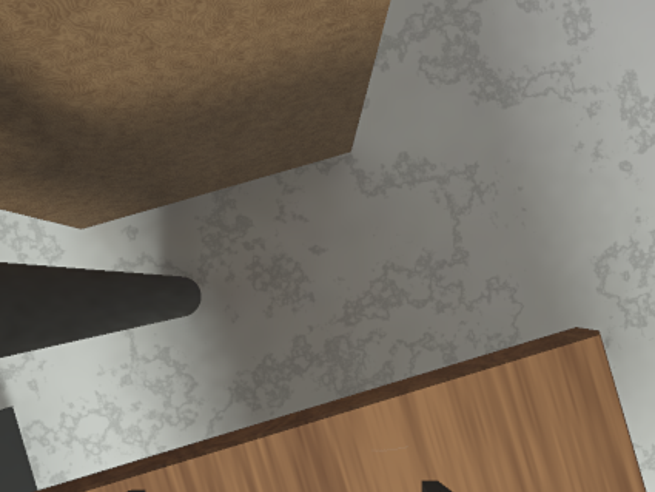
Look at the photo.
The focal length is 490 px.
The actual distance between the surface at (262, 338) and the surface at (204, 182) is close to 36 cm.
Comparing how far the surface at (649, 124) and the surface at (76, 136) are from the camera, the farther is the surface at (649, 124).
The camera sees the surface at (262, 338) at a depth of 108 cm.
